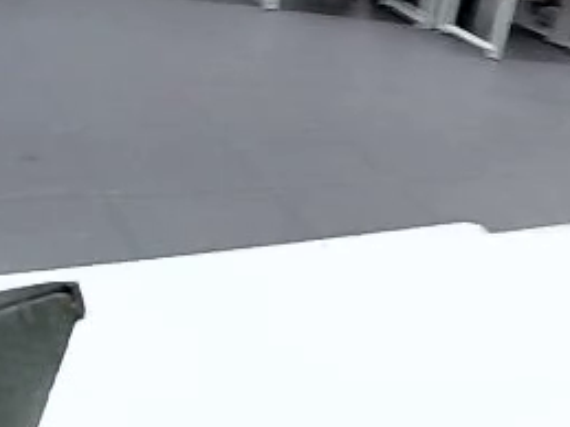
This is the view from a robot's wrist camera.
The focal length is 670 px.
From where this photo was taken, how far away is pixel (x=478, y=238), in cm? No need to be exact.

51 cm.

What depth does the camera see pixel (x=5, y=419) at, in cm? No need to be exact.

9 cm.

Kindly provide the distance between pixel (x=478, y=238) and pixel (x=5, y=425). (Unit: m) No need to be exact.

0.46 m.

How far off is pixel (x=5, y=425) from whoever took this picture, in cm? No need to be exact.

9 cm.

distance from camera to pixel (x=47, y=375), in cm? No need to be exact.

10 cm.

